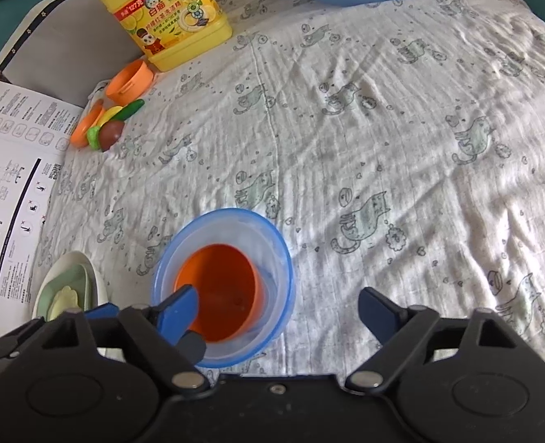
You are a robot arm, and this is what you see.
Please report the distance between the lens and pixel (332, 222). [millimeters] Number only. 217
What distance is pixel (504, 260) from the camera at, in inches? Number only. 6.0
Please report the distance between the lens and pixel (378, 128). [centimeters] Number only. 23.5
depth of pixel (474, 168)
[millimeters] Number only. 184
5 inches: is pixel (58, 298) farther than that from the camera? yep
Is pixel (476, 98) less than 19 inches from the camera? yep
